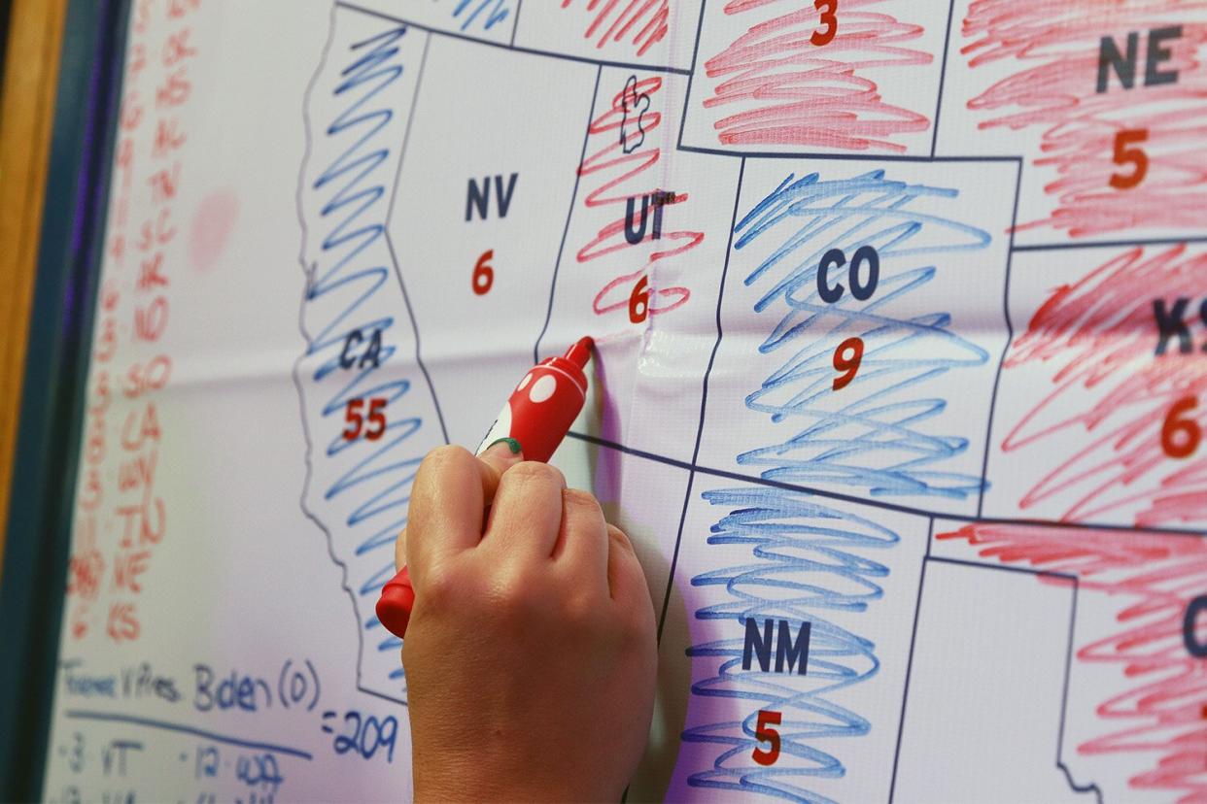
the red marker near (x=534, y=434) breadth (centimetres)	2
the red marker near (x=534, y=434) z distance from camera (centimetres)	54
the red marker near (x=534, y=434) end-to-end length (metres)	0.11
